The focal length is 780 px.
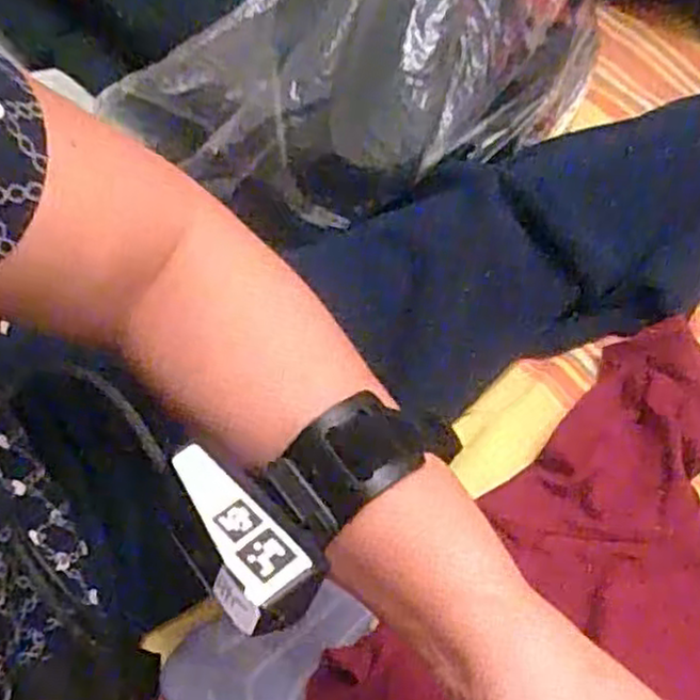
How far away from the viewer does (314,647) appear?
46.8 centimetres

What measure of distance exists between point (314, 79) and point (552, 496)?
0.28 m

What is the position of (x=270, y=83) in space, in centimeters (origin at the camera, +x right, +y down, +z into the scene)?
(-4.0, -13.7, 44.9)

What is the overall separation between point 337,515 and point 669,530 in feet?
0.97

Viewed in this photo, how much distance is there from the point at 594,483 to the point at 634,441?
0.134ft

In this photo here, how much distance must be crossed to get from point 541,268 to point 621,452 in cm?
13.3

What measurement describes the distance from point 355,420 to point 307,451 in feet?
0.07

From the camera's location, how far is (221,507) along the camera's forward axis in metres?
0.26

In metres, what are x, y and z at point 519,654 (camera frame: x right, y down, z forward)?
(0.056, 0.101, 0.241)

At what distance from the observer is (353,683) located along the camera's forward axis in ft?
1.51

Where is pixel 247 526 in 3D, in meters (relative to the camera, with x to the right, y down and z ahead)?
(-0.034, 0.060, 0.259)

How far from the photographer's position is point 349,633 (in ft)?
1.54

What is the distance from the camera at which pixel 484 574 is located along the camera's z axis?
255 mm

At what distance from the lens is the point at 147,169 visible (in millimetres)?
306

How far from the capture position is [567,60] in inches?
24.70

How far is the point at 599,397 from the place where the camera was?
1.665ft

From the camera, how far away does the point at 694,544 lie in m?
0.47

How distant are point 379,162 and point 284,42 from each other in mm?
86
